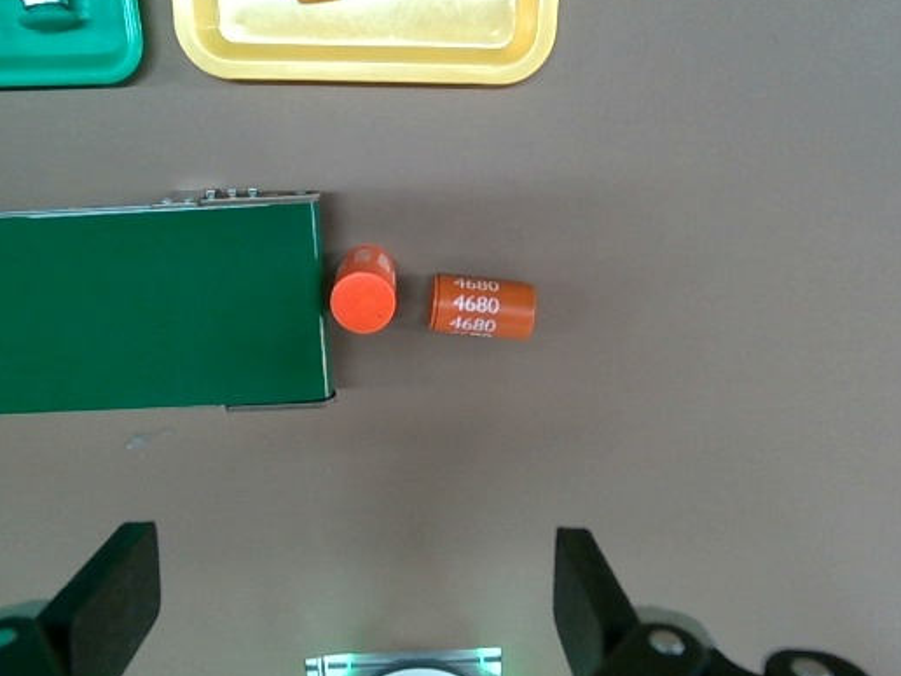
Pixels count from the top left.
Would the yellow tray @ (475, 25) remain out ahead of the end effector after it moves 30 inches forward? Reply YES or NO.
NO

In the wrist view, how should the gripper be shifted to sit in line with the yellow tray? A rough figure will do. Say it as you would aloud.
right by three inches, up by nine inches

